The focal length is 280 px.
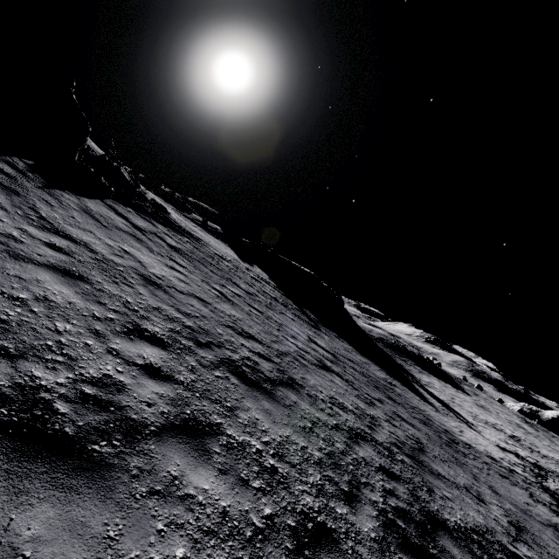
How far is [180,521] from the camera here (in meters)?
2.81

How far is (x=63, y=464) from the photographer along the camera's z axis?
2.62 metres

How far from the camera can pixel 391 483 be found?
623 centimetres

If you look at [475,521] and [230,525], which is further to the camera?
[475,521]

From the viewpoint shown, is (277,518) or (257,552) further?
(277,518)

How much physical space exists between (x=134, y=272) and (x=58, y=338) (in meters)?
4.21

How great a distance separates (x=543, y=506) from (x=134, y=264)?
65.7 ft

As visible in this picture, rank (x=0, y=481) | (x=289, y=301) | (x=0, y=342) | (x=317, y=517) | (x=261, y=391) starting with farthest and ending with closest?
1. (x=289, y=301)
2. (x=261, y=391)
3. (x=317, y=517)
4. (x=0, y=342)
5. (x=0, y=481)

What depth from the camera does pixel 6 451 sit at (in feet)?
8.01

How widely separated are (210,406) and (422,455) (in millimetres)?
8295

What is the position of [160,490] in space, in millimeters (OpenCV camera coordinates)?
(-1261, 2232, 2957)

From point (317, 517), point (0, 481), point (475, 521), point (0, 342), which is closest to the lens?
point (0, 481)

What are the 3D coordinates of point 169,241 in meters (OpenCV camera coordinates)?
(-5.71, -1.98, 14.56)

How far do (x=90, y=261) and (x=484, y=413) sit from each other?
46.2 metres

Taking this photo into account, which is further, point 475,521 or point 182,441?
point 475,521

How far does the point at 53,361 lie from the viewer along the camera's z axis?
3.58 metres

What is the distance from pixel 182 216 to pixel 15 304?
107 ft

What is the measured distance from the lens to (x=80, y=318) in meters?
4.68

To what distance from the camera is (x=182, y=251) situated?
14555 millimetres

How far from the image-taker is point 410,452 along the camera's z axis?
8797 millimetres

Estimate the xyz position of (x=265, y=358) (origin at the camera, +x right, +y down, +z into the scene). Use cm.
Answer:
(-43, 234, 827)

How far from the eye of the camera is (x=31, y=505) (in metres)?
2.23

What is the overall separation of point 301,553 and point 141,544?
195cm
